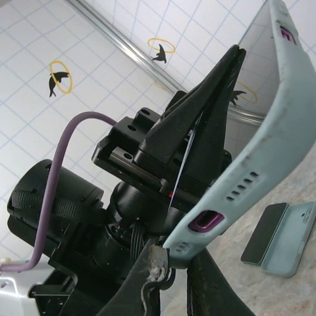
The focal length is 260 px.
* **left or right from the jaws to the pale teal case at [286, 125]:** right
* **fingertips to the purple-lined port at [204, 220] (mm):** 29
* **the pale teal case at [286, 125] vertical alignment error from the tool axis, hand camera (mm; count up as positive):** 57
